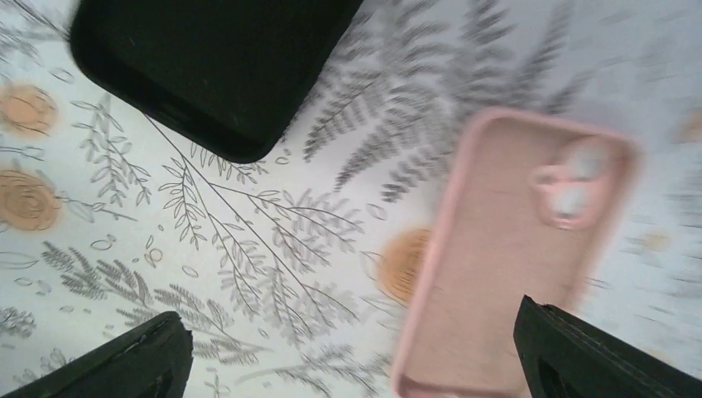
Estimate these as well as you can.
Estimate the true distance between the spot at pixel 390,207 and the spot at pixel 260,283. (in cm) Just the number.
7.1
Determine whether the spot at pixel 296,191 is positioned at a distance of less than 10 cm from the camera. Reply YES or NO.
NO
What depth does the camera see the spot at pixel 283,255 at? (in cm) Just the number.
16.3
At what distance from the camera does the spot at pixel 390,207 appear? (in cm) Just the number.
15.7
